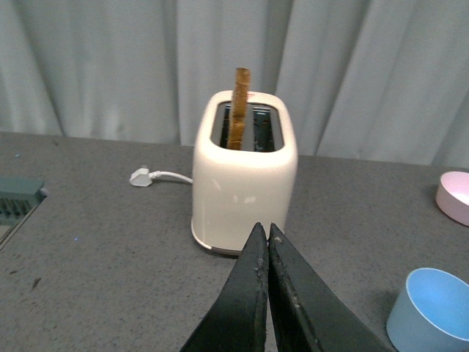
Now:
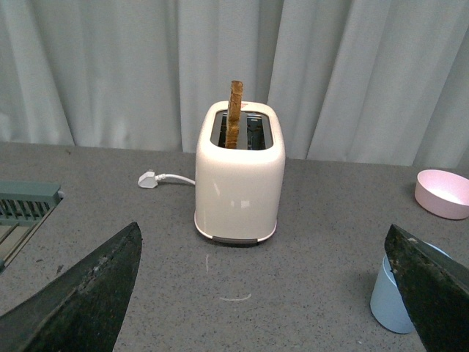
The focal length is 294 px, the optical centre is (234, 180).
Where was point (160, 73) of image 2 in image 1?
[155, 57]
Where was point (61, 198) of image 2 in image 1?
[45, 196]
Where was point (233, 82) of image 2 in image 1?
[238, 70]
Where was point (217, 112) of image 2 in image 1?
[219, 104]
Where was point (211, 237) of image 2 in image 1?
[210, 247]
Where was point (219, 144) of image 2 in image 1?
[221, 143]
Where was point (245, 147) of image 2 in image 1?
[251, 146]
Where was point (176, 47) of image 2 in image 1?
[174, 27]
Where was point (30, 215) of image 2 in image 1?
[11, 214]
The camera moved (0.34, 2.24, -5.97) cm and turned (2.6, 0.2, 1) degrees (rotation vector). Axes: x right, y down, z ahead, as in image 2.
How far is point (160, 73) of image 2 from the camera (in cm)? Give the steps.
Same point in image 1: (155, 57)
Lens distortion: small
Corrected for the turn = (155, 57) rotated by (-2.6, -0.2, -1) degrees = (153, 74)
Shift in x = 153 - 160 = -7 px, too small to triangulate
Depth by eye ~ 62.6 cm
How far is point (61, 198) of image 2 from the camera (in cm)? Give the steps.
Same point in image 1: (45, 196)
Lens distortion: small
Corrected for the turn = (45, 196) rotated by (-2.6, -0.2, -1) degrees = (43, 213)
Shift in x = 43 - 61 = -18 px
Pixels from centre = 43 - 234 = -191 px
Depth = (focal length * move right - pixels from centre * move ahead) / shift = (294 * 0.34 - (-191) * (-5.97)) / (-18) = (99.96 - 1140.27) / (-18) = -1040.31 / (-18) = 57.8 cm
